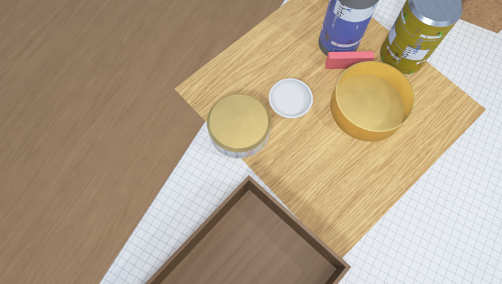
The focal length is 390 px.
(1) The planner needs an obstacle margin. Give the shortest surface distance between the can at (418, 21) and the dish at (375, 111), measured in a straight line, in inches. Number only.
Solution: 0.6
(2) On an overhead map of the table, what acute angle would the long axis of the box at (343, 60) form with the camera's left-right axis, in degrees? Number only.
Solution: 1
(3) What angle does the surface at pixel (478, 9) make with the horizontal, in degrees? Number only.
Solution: 90
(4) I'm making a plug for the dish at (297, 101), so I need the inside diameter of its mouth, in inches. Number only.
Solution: 2.2
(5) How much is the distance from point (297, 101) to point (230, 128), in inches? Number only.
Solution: 4.4
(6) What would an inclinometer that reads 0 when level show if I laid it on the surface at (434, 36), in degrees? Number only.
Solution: 90
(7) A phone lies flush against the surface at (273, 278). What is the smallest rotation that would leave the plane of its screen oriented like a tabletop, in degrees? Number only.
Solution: 0
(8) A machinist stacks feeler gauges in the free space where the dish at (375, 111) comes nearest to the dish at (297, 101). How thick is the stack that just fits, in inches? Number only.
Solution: 1.1
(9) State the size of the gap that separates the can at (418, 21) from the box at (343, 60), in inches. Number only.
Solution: 0.7
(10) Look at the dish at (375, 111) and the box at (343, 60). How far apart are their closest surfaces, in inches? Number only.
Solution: 0.4
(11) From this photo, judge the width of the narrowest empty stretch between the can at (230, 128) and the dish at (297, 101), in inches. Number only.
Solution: 0.4
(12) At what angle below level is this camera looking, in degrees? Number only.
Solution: 70
